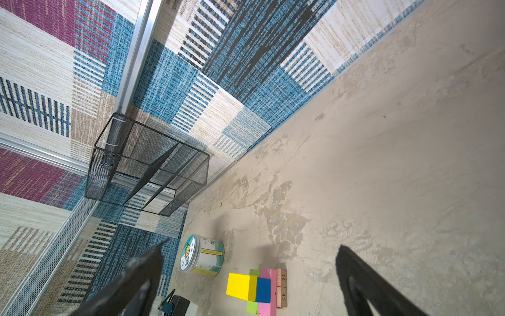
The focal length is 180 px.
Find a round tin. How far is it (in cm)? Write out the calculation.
Position in the image: (202, 255)
Edges: (181, 251), (224, 259)
Span in the image = sqrt((224 - 181)**2 + (259 - 251)**2) = 44 px
Real span ~ 11.3 cm
Depth = focal length * real span / span in the image = 180 * 11.3 / 44 = 46.2 cm
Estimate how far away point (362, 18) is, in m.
0.360
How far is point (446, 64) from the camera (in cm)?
24.5
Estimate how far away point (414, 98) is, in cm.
26.0
